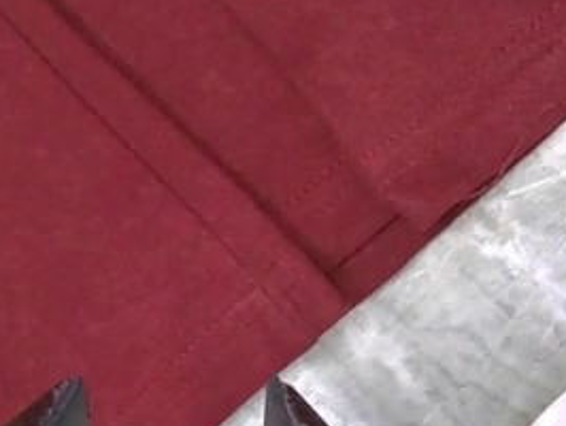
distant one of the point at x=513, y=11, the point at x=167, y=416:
point at x=167, y=416
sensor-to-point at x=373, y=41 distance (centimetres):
18.9
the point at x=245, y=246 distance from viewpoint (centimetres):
20.6
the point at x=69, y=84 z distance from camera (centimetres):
19.8
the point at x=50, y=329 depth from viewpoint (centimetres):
21.3
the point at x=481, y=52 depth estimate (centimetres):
18.9
